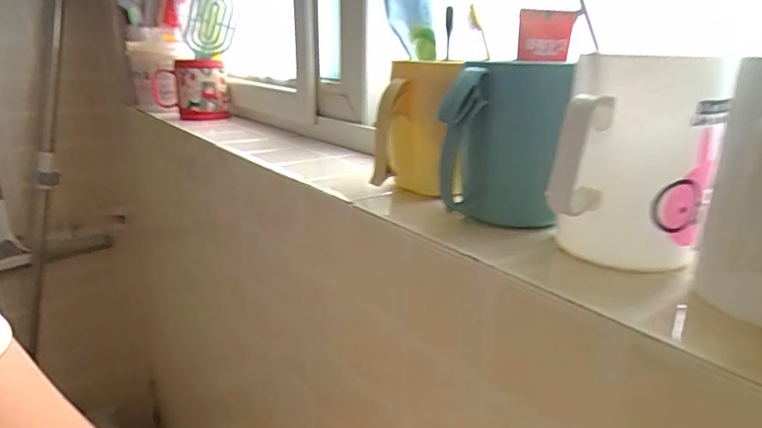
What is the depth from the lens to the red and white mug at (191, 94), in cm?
89.4
